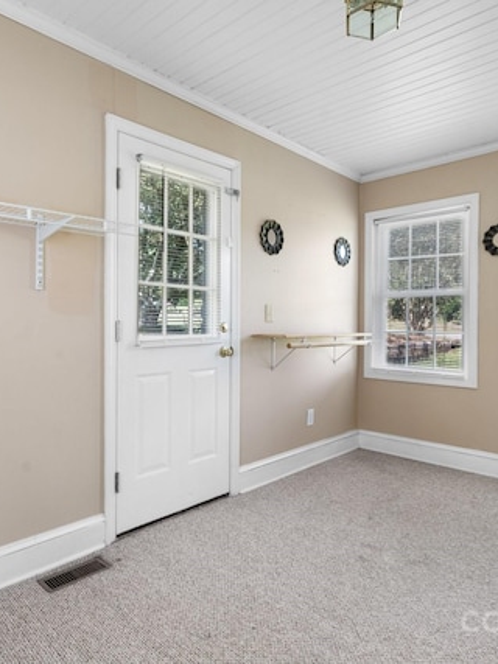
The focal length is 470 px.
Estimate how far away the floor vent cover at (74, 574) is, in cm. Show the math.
Edge pixels: (42, 587), (107, 561)
Real size ≈ 31.4 cm
Size in the image = √((107 − 42)² + (587 − 561)²) = 70 px
Distance from the camera = focal length × real size ÷ size in the image = 470 × 31.4 ÷ 70 = 210.8 cm
